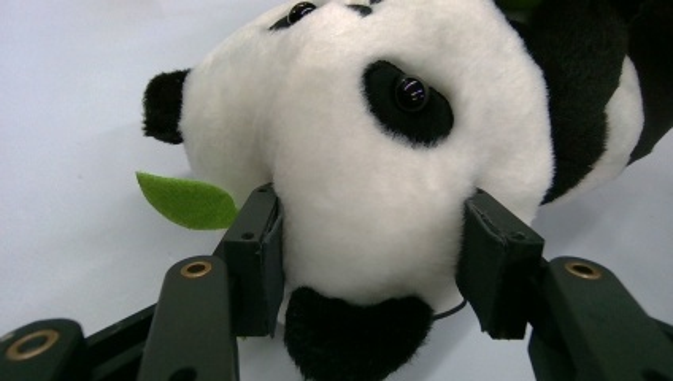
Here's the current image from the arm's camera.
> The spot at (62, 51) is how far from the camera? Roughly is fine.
approx. 20 centimeters
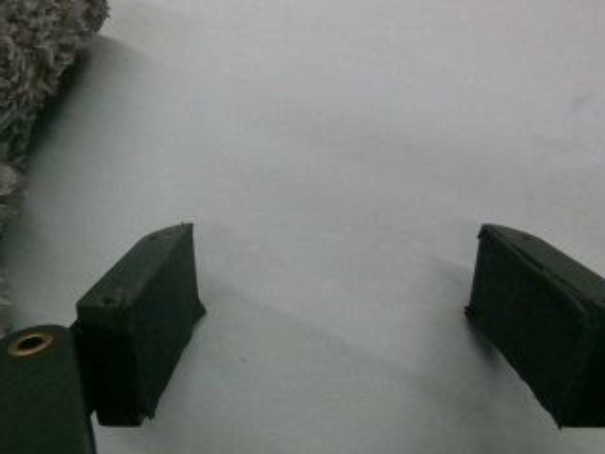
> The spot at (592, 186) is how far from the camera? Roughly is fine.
approx. 13 centimeters
